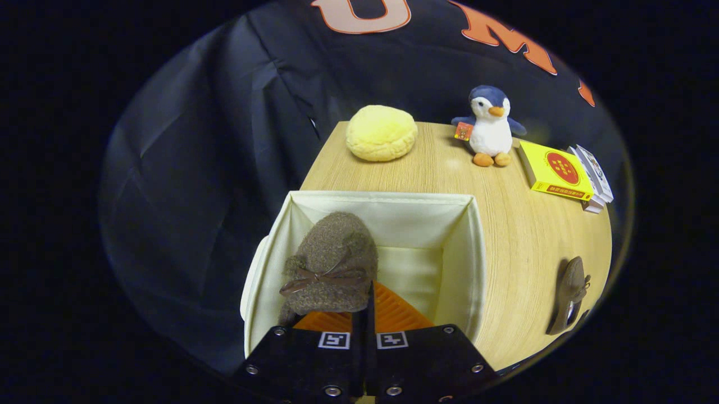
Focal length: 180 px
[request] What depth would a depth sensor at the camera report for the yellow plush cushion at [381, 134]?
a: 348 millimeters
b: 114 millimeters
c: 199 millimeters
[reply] a
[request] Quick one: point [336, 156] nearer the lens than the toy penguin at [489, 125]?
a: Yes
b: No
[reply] b
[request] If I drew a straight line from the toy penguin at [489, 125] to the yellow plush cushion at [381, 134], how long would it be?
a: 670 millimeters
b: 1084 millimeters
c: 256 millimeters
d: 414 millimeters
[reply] c
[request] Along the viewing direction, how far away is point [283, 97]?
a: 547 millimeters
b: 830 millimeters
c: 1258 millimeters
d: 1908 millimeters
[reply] a
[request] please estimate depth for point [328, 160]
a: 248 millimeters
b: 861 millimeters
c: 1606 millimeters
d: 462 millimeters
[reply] d
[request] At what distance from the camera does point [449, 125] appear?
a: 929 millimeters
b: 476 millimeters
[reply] b
